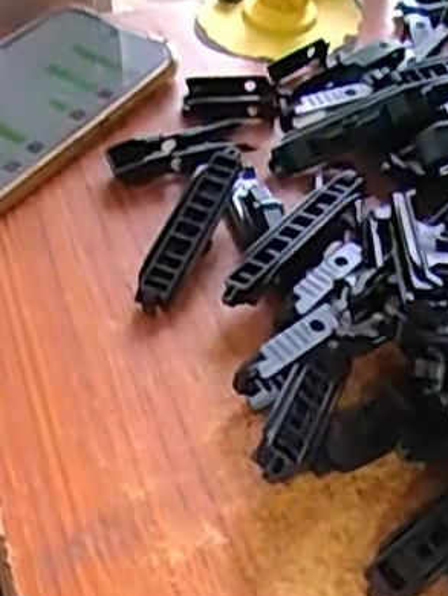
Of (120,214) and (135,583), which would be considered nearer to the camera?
(135,583)

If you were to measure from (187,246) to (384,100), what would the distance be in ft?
0.43

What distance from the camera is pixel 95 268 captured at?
41.8 cm

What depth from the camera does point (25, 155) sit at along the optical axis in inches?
17.61

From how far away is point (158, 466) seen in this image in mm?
354

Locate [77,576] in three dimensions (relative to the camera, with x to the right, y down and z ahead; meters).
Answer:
(-0.046, 0.086, 0.327)

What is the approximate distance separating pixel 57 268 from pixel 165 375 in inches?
2.91

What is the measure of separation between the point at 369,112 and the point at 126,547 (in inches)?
9.12

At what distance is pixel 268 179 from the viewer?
0.46 meters

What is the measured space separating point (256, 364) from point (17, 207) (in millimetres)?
145

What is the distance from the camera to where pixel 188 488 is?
1.149 feet

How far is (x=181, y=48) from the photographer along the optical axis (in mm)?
526

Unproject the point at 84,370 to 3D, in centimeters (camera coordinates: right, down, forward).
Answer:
(-5.1, 2.6, 37.7)

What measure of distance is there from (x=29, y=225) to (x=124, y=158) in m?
0.05

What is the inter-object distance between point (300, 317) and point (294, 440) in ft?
0.18

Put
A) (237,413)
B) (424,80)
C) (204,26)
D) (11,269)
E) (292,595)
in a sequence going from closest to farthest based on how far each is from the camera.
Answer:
(292,595), (237,413), (11,269), (424,80), (204,26)

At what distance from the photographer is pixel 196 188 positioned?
1.370 ft

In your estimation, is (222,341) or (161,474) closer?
(161,474)

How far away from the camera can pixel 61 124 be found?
46.9cm

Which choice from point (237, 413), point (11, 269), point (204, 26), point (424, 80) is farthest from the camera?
point (204, 26)

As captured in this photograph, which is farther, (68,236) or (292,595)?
(68,236)

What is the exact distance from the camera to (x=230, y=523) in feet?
1.12

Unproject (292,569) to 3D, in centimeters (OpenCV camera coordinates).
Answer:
(2.2, 8.6, 33.2)
